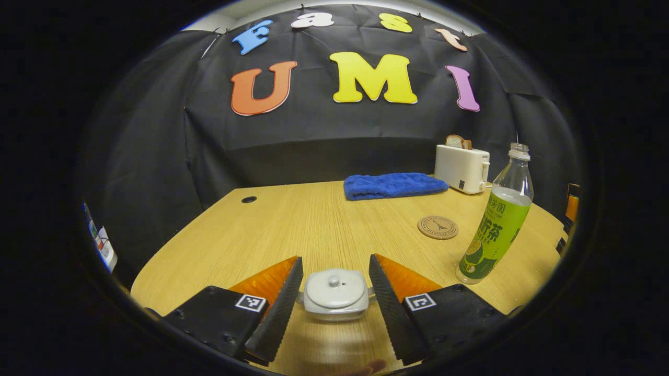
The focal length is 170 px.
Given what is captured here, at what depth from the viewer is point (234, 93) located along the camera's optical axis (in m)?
0.499

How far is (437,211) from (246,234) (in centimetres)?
43.4

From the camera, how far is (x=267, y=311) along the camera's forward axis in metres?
0.063

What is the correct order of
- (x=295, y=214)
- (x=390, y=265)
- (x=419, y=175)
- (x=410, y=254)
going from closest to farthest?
(x=390, y=265) → (x=410, y=254) → (x=295, y=214) → (x=419, y=175)

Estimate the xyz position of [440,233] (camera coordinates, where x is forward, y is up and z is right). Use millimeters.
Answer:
(257, -86, 201)

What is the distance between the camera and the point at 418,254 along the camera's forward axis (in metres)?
0.222

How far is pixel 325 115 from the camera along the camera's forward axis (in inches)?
21.42

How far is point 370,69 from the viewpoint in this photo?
0.480 metres

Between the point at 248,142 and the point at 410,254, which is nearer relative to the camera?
the point at 410,254

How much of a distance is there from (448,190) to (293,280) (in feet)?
1.735

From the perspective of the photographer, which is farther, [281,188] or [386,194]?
[281,188]

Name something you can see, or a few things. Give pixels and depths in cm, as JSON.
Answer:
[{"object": "teapot", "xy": [335, 293], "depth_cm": 10.5}]

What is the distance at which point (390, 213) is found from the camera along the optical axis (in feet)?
1.202

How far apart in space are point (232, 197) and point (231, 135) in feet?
0.947

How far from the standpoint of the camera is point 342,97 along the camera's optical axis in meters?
0.523

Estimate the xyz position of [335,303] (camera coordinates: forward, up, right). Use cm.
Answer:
(9.7, -9.3, 0.1)

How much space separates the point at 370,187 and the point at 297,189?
26.4cm

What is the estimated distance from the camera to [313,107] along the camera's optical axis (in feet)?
1.760
